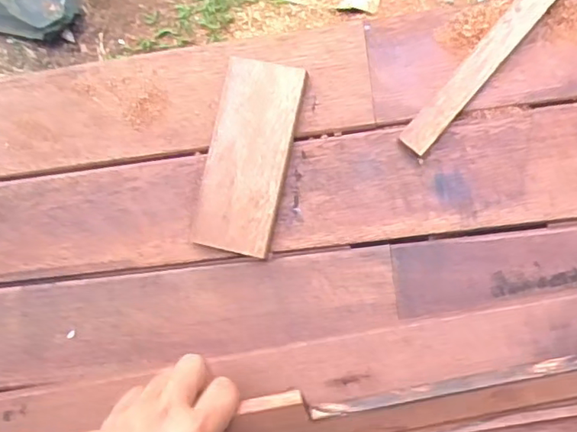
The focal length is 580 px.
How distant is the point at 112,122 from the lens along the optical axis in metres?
0.515

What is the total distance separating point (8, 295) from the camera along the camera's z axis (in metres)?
0.516

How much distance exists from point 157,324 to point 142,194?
11.2 centimetres

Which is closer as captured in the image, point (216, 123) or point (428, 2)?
point (216, 123)

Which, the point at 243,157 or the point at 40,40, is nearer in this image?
the point at 243,157

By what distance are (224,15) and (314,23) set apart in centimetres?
30.7

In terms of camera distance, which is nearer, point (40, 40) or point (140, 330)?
point (140, 330)

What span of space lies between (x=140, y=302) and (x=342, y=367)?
180mm

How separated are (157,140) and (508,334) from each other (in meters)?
0.326

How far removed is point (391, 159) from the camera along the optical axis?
18.62 inches

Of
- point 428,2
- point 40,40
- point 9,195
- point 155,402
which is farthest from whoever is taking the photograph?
point 40,40

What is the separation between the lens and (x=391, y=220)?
47.0 cm

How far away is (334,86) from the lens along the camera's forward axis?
486mm

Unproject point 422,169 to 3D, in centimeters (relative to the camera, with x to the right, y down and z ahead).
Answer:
(10.7, -3.7, 46.8)

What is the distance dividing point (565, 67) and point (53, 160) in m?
0.437

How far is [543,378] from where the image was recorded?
40.0 centimetres

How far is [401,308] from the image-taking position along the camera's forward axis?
46.8cm

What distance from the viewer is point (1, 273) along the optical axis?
1.716ft

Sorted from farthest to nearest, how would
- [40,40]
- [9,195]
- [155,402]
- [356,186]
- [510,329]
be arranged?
1. [40,40]
2. [9,195]
3. [356,186]
4. [510,329]
5. [155,402]

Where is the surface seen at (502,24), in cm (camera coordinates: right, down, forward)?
(16.7, -14.9, 45.5)

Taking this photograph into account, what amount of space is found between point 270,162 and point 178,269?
12.0cm

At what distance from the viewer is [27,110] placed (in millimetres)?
535

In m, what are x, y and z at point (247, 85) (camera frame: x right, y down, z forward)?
(-0.034, -0.109, 0.486)
